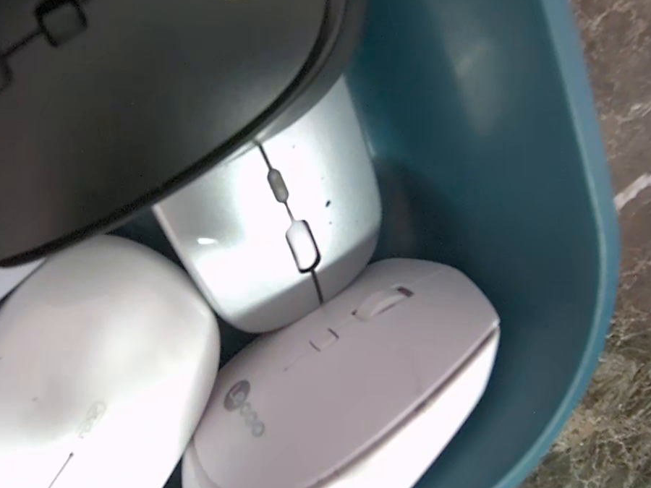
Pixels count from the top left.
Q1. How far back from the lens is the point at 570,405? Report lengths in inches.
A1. 4.8 in

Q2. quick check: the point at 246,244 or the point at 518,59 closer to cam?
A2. the point at 518,59

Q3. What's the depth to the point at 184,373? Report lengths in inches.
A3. 4.8 in

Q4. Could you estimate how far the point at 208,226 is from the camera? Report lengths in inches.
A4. 4.5 in

